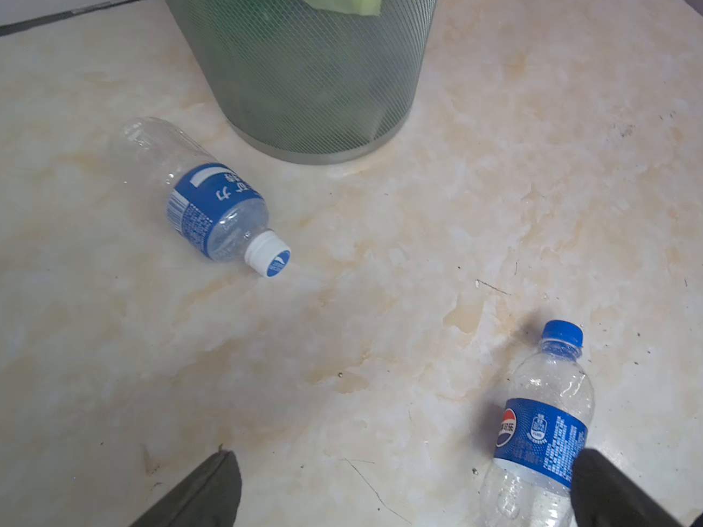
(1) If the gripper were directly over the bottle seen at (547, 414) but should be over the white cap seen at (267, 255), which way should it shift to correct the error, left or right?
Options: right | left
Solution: left
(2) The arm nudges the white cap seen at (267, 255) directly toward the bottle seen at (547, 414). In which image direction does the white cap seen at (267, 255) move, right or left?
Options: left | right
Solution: right
